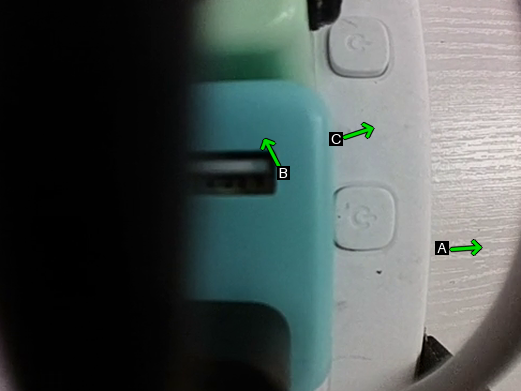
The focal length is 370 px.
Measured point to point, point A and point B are 97 mm apart.
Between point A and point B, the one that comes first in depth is point B.
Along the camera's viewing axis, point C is 80 mm out.
